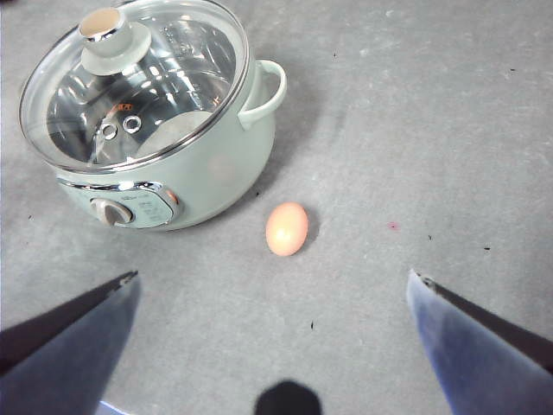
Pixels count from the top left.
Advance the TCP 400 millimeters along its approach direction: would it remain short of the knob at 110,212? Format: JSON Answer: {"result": false}
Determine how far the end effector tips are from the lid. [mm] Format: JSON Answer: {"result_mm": 408}
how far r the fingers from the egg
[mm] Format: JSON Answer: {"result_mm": 255}
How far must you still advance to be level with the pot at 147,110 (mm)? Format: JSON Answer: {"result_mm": 380}
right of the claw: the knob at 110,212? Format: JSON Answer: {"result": false}
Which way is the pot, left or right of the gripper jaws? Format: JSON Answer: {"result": "left"}
